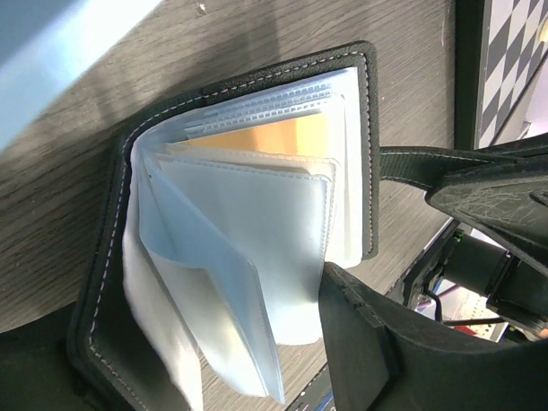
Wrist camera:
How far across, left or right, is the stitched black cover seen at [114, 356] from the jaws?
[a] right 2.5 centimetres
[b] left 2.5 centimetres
[b] left 2.5 centimetres
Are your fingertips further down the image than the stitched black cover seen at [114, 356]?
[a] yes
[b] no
[b] no
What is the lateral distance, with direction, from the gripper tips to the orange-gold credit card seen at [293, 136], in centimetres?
right 1.9 centimetres
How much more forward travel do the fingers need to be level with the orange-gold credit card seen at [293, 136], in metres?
0.018 metres
